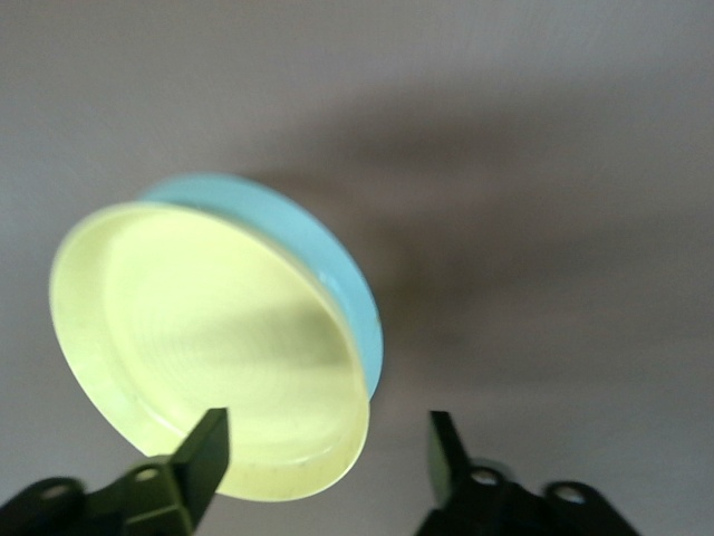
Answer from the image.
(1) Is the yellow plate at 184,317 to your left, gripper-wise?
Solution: yes
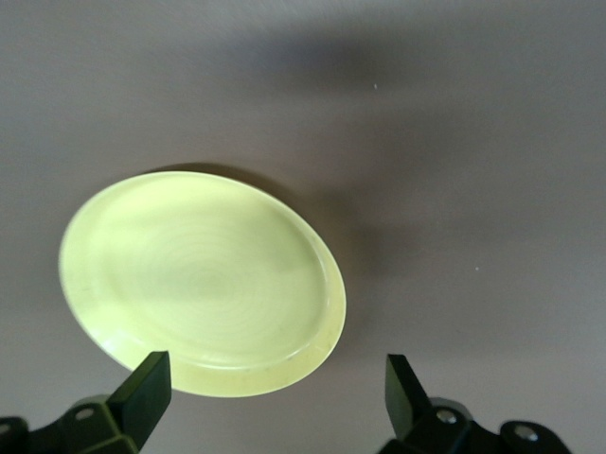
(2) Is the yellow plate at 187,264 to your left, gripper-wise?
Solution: yes
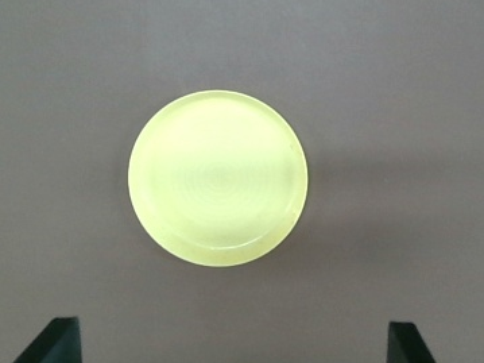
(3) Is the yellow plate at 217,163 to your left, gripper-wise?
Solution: yes
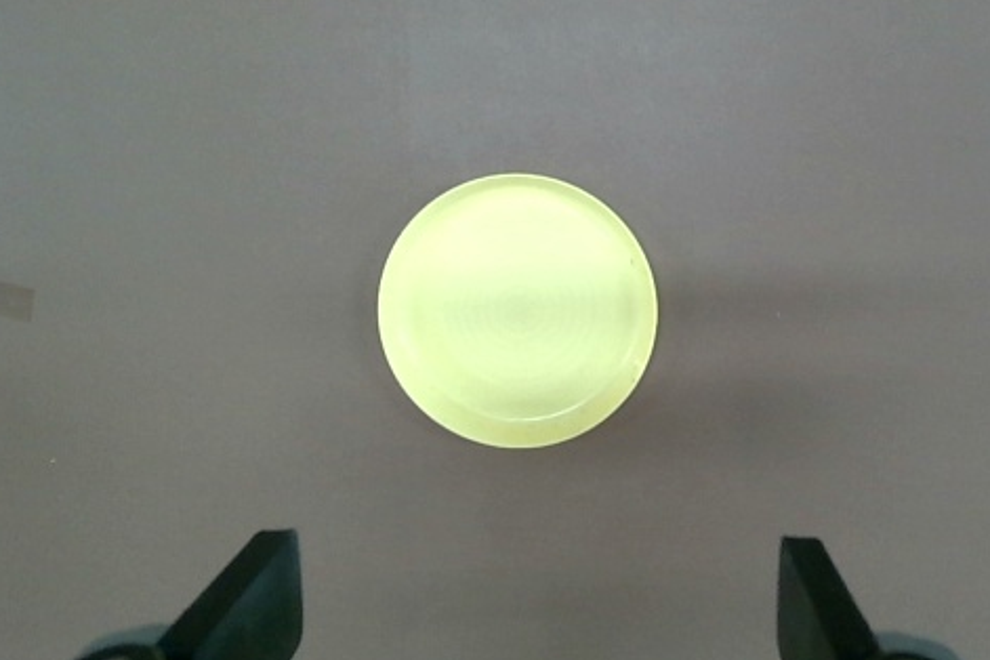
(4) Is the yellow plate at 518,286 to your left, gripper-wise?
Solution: yes
